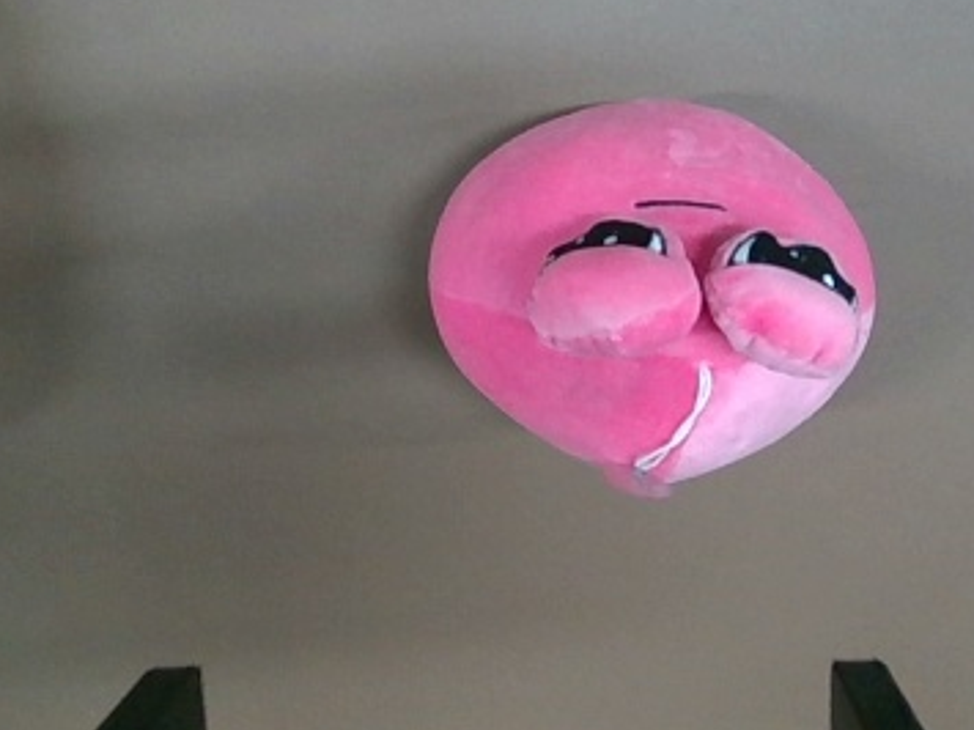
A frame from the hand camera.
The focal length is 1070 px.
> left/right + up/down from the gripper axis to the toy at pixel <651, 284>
3.2 cm right; 4.4 cm up
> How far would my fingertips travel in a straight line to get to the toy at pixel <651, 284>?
approx. 17.8 cm
